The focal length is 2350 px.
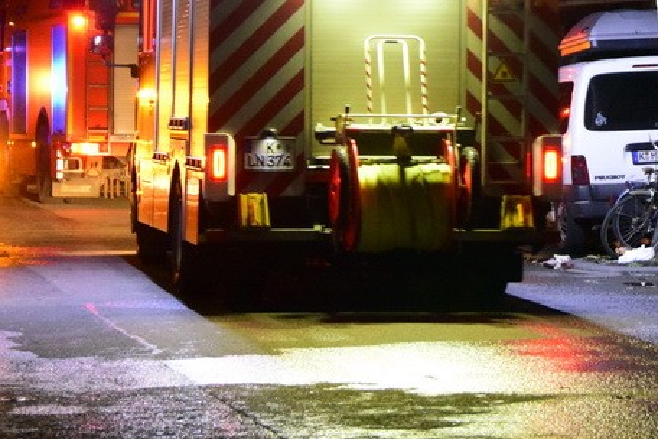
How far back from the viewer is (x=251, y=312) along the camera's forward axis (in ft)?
52.2

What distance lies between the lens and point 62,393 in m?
11.6

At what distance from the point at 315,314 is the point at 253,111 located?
1460mm

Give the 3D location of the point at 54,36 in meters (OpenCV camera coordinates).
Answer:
(-3.69, -2.46, 31.74)

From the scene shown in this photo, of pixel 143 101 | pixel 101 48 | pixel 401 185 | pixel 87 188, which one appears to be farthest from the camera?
pixel 87 188

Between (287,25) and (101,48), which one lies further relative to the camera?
(101,48)

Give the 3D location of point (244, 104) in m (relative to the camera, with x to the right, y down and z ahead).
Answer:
(-0.57, -0.78, 16.03)

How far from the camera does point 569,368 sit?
12532 mm

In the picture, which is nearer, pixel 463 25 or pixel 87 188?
pixel 463 25

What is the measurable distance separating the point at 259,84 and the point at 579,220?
21.1 ft

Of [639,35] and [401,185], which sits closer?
[401,185]

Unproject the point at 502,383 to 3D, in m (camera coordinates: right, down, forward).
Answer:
(0.88, 0.83, 11.87)

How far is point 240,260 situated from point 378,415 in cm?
656

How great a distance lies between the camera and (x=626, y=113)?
71.8 feet

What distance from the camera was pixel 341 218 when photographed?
15370mm

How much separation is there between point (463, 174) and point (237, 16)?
1.89 meters

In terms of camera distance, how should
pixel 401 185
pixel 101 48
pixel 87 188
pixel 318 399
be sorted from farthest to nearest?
pixel 87 188, pixel 101 48, pixel 401 185, pixel 318 399

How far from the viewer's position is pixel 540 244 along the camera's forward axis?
16380mm

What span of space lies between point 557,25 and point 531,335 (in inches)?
113

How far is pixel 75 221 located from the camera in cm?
2820

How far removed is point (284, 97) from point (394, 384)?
4.57 m

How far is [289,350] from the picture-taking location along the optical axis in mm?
13494

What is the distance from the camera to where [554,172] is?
1613 centimetres
